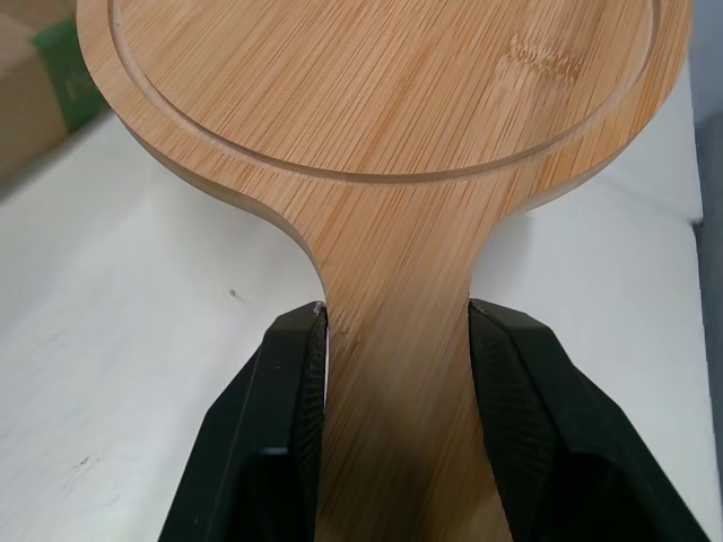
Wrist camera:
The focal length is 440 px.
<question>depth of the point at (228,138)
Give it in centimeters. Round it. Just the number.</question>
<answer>11</answer>
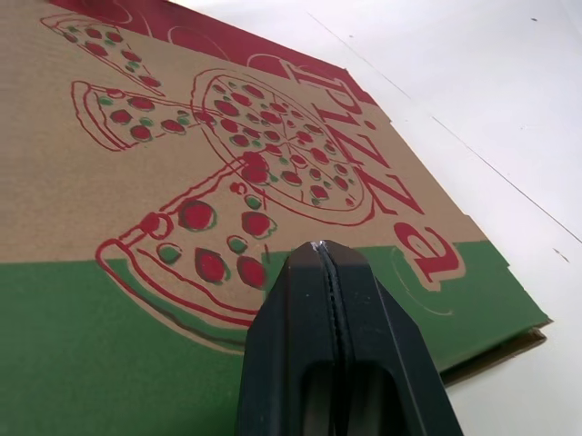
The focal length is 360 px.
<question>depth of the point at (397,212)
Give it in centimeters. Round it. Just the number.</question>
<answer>16</answer>
